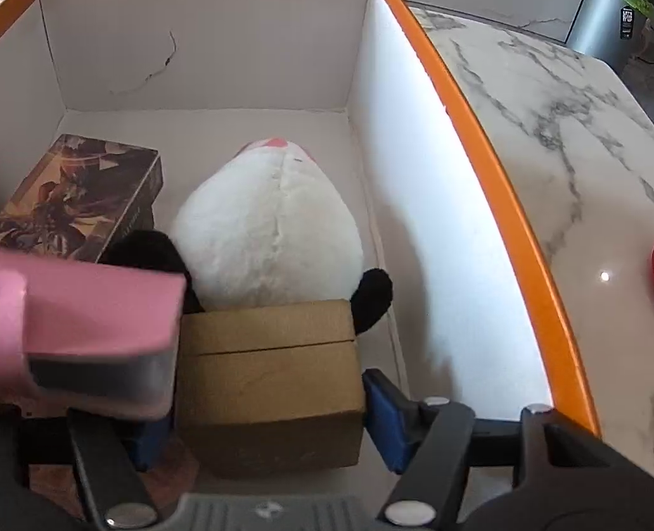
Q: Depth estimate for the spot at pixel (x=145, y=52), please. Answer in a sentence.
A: The spot at pixel (x=145, y=52) is at a depth of 267 millimetres.
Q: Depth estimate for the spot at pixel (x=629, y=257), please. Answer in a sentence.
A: The spot at pixel (x=629, y=257) is at a depth of 299 millimetres.
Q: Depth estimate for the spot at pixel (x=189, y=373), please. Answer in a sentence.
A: The spot at pixel (x=189, y=373) is at a depth of 117 millimetres.
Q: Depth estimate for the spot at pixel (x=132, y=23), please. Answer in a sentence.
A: The spot at pixel (x=132, y=23) is at a depth of 250 millimetres.
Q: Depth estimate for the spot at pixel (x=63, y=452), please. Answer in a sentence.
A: The spot at pixel (x=63, y=452) is at a depth of 79 millimetres.
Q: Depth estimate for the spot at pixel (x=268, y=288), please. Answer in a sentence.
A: The spot at pixel (x=268, y=288) is at a depth of 146 millimetres.
